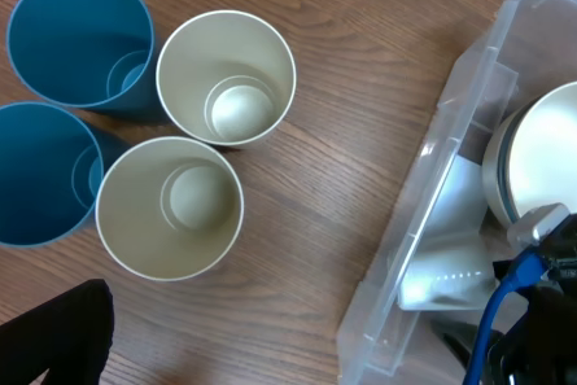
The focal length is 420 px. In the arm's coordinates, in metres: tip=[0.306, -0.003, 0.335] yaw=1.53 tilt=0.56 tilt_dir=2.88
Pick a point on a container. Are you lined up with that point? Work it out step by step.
Container: pixel (553, 43)
Where the gripper would land: (276, 214)
Gap right in the image ≈ 0.255 m
Gap up in the image ≈ 0.167 m
Image right, in the arm's axes = (cos(yaw), sin(yaw)) = (cos(1.53), sin(1.53)) = (0.041, 0.999)
Image up, in the arm's axes = (-sin(yaw), cos(yaw)) = (-0.999, 0.041)
Move = gap right × image right + gap up × image up = 0.255 × (0.041, 0.999) + 0.167 × (-0.999, 0.041) = (-0.156, 0.262) m
Target = tip + move = (0.306, -0.003) + (-0.156, 0.262) = (0.150, 0.259) m
Length of the move = √((-0.156)² + 0.262²) = 0.305 m
Lined up (within 0.02 m)? 0.305 ≥ 0.02, so no
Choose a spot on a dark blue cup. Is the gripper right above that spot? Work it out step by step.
Dark blue cup: pixel (81, 29)
Where the gripper would land: (276, 214)
Gap right in the image ≈ -0.159 m
Gap up in the image ≈ 0.149 m
Image right, in the arm's axes = (cos(yaw), sin(yaw)) = (cos(1.53), sin(1.53)) = (0.041, 0.999)
Image up, in the arm's axes = (-sin(yaw), cos(yaw)) = (-0.999, 0.041)
Move = gap right × image right + gap up × image up = -0.159 × (0.041, 0.999) + 0.149 × (-0.999, 0.041) = (-0.155, -0.153) m
Target = tip + move = (0.306, -0.003) + (-0.155, -0.153) = (0.151, -0.156) m
Length of the move = √((-0.155)² + (-0.153)²) = 0.218 m
Lined up (within 0.02 m)? 0.218 ≥ 0.02, so no
